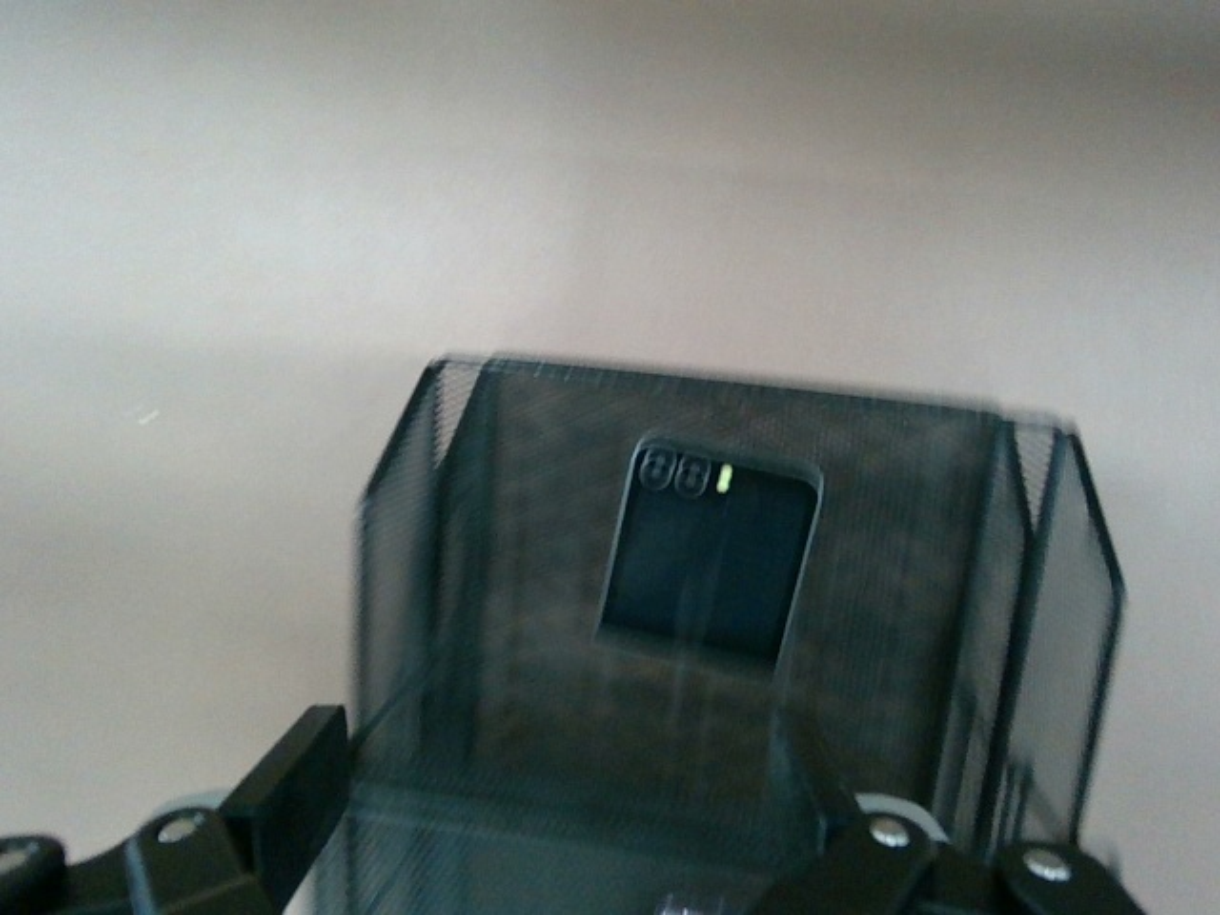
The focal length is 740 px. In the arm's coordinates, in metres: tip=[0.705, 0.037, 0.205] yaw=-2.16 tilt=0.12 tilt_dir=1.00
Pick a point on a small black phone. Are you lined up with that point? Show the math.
Small black phone: at (710, 557)
Spot straight below the gripper: (623, 577)
Gap right in the image ≈ 0.034 m
Gap up in the image ≈ 0.009 m
Image right, in the arm's axes = (cos(yaw), sin(yaw)) = (cos(-2.16), sin(-2.16)) = (-0.556, -0.831)
Image up, in the arm's axes = (-sin(yaw), cos(yaw)) = (0.831, -0.556)
Move = gap right * image right + gap up * image up = 0.034 * (-0.556, -0.831) + 0.009 * (0.831, -0.556) = (-0.011, -0.033) m
Goal = tip + move = (0.705, 0.037) + (-0.011, -0.033) = (0.694, 0.004) m
Length of the move = sqrt((-0.011)^2 + (-0.033)^2) = 0.035 m
Lined up (within 0.02 m)? 0.035 >= 0.02, so no
